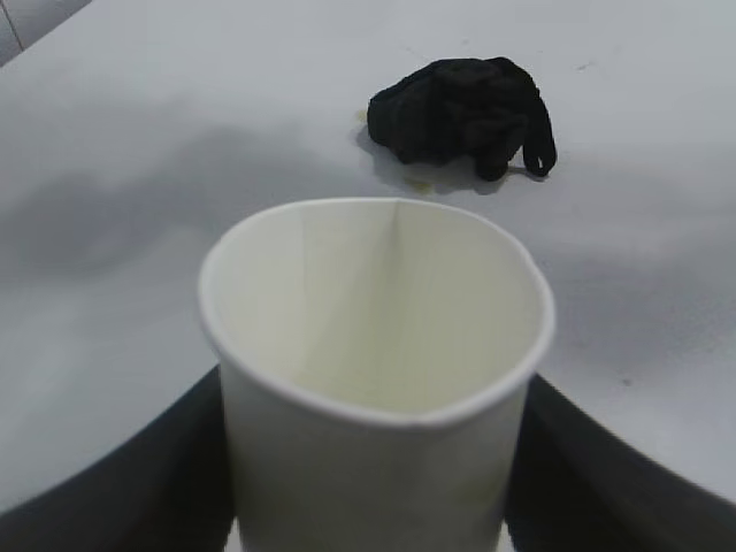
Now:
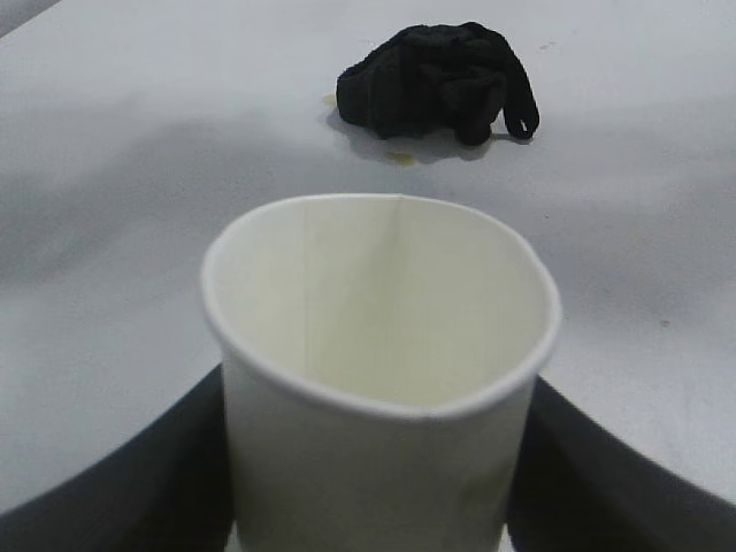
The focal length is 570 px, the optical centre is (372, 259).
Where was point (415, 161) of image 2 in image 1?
[432, 190]
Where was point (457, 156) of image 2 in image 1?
[472, 189]
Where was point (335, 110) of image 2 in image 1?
[365, 128]
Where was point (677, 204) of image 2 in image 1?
[674, 259]
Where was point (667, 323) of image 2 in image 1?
[636, 382]
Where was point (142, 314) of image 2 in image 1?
[171, 323]
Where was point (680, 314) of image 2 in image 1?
[650, 374]
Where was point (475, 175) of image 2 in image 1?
[486, 210]
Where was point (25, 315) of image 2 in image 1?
[73, 314]
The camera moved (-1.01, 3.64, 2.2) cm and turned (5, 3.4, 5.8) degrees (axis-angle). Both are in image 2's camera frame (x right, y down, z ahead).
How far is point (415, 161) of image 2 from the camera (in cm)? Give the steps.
Match in image 1: (432, 190)
Lens distortion: small
With the camera's turn undone = (432, 190) rotated by (-5, -3.4, -5.8) degrees = (393, 236)
Parallax in y = 236 - 161 = 75 px
Pixels from centre = 236 - 259 = -23 px
Depth = (focal length · move down - pixels from centre · move ahead) / parallax = (570 · 3.64 - (-23) · 2.2) / 75 = (2074.8 - (-50.6)) / 75 = 2125.4 / 75 = 28.3 cm
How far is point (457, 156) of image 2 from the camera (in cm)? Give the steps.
Match in image 1: (472, 189)
Lens distortion: small
With the camera's turn undone = (472, 189) rotated by (-5, -3.4, -5.8) degrees = (432, 232)
Parallax in y = 232 - 156 = 76 px
Pixels from centre = 232 - 259 = -27 px
Depth = (focal length · move down - pixels from centre · move ahead) / parallax = (570 · 3.64 - (-27) · 2.2) / 76 = (2074.8 - (-59.4)) / 76 = 2134.2 / 76 = 28.1 cm
